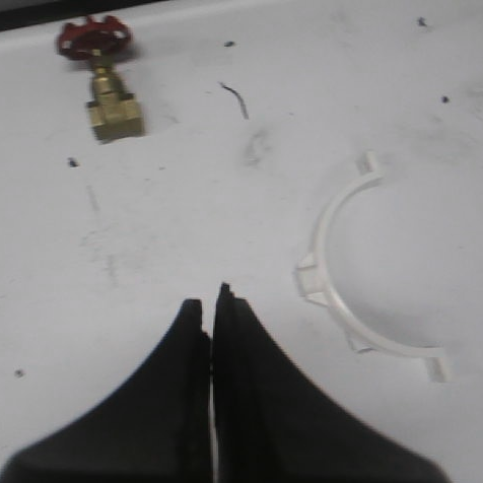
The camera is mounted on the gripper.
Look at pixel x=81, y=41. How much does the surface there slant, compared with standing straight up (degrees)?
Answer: about 5°
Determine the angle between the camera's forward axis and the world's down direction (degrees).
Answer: about 14°
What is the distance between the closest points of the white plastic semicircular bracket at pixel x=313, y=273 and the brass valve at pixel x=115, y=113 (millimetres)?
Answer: about 133 mm
